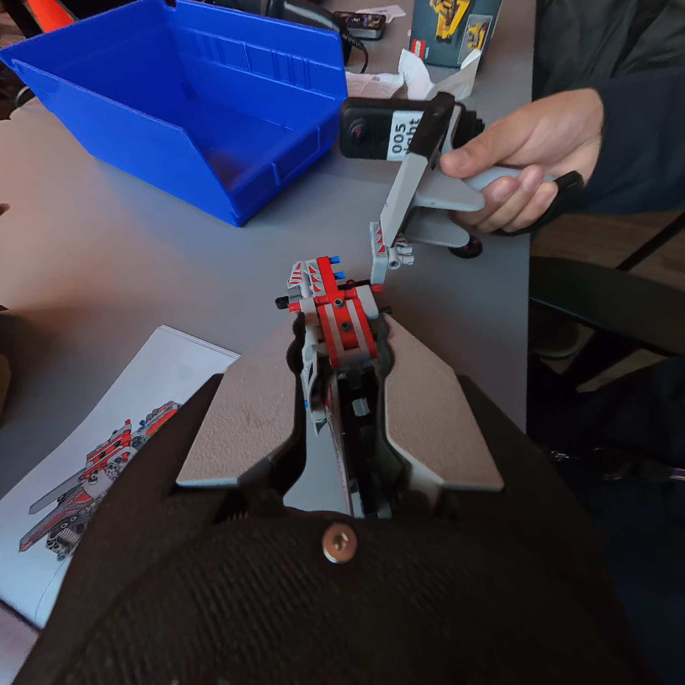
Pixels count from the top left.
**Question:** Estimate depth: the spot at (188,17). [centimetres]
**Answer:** 36.6 centimetres.

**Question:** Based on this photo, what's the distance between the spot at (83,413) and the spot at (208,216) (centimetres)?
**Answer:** 22.7 centimetres.

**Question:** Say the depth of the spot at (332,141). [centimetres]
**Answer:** 36.6 centimetres.

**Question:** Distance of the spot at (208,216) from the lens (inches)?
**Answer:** 12.8 inches.

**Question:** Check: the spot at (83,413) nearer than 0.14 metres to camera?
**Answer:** Nope.

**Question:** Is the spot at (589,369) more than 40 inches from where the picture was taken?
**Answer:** Nope.

